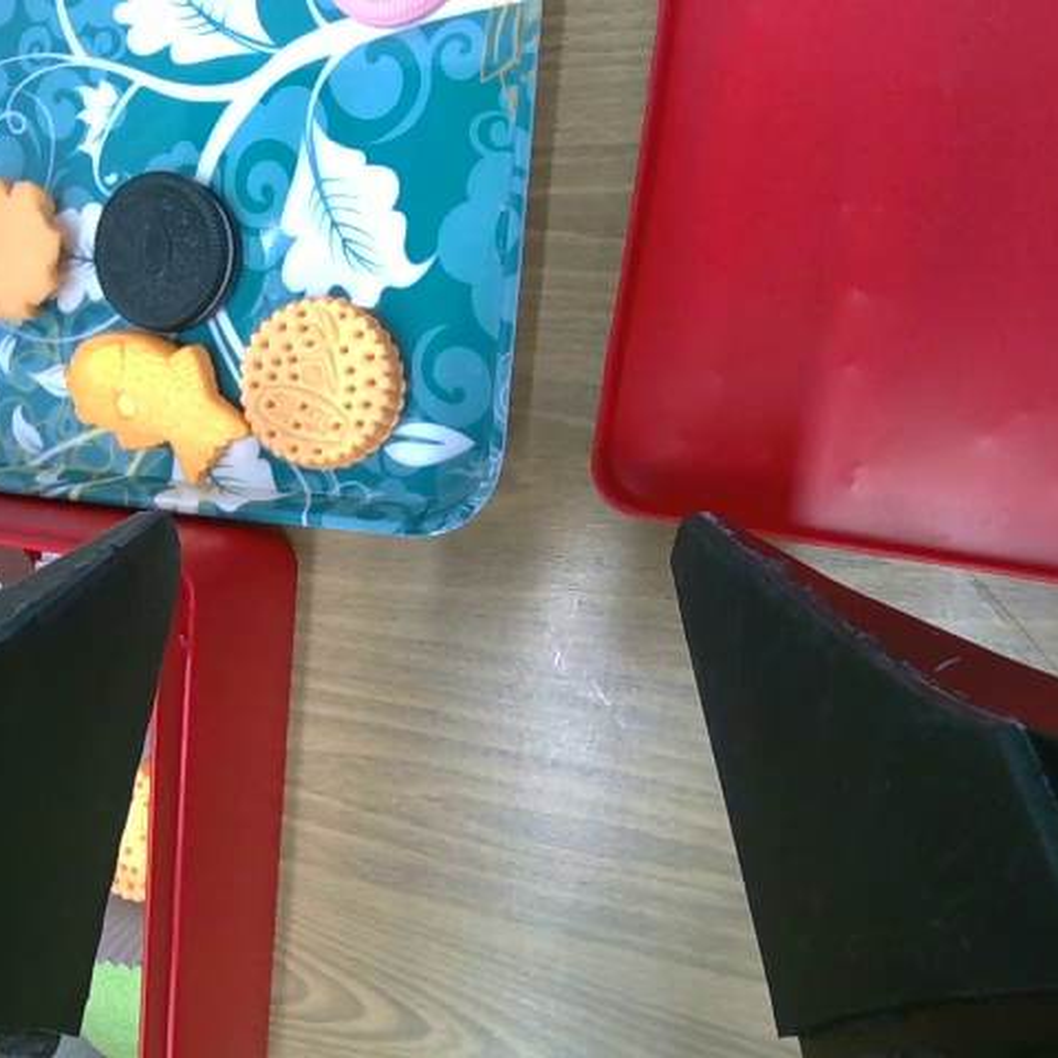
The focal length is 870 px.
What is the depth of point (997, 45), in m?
0.191
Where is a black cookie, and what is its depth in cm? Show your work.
Position in the image: (168, 236)
Endpoints: (167, 173), (167, 331)
Apparent span = 331 - 173 = 158 px
Physical span ~ 4.6 cm
Distance from the camera = focal length * physical span / apparent span = 870 * 4.6 / 158 = 25.3 cm
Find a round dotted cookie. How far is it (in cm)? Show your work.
Position in the image: (325, 373)
Endpoints: (324, 298), (324, 468)
Apparent span = 468 - 298 = 170 px
Physical span ~ 4.6 cm
Distance from the camera = focal length * physical span / apparent span = 870 * 4.6 / 170 = 23.5 cm
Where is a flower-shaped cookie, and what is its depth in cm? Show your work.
Position in the image: (9, 241)
Endpoints: (2, 317), (11, 185)
Apparent span = sqrt((11 - 2)**2 + (317 - 185)**2) = 132 px
Physical span ~ 4.0 cm
Distance from the camera = focal length * physical span / apparent span = 870 * 4.0 / 132 = 26.4 cm
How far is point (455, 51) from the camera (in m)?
0.228
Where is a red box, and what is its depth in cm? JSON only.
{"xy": [225, 682], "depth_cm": 22.9}
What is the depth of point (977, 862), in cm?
7.2
